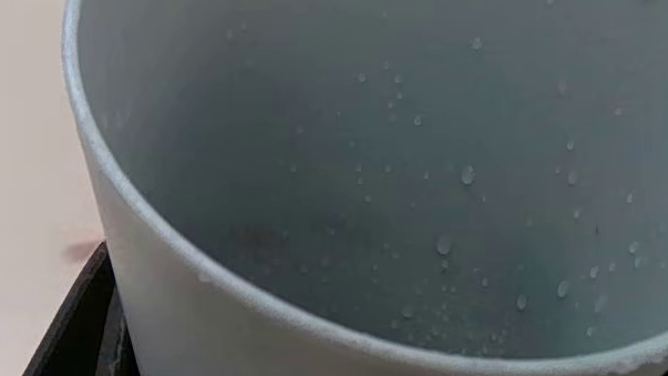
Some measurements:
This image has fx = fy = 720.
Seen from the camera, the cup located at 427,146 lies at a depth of 0.125 m.
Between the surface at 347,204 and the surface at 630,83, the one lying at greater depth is the surface at 347,204.
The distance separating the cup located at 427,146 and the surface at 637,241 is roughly 0.040 m.
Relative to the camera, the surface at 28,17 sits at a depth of 0.197 m.
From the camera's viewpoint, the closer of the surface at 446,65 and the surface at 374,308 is the surface at 446,65.
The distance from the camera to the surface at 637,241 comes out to 0.095 m.
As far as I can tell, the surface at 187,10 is 0.097 m from the camera.
